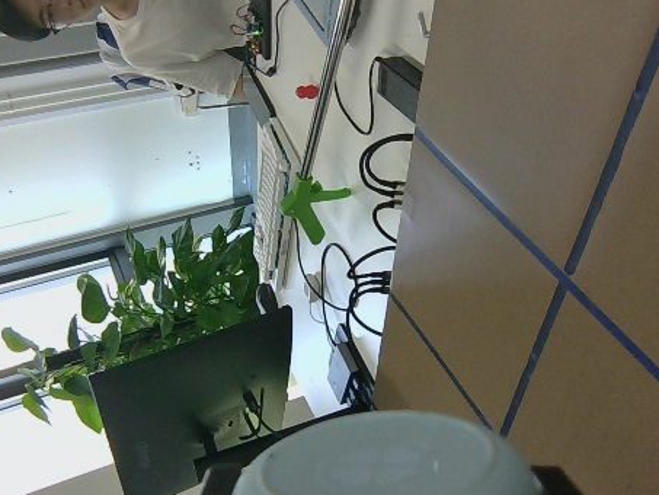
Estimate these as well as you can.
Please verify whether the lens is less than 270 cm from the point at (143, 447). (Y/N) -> Y.
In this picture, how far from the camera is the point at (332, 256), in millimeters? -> The depth is 1208 mm.
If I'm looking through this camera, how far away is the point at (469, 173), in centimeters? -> The camera is 63.2 cm from the point at (469, 173).
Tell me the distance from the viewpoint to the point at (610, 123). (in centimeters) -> 46.0 cm from the camera.
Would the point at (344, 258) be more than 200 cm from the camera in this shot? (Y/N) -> N.
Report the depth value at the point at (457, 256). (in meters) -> Approximately 0.687 m.
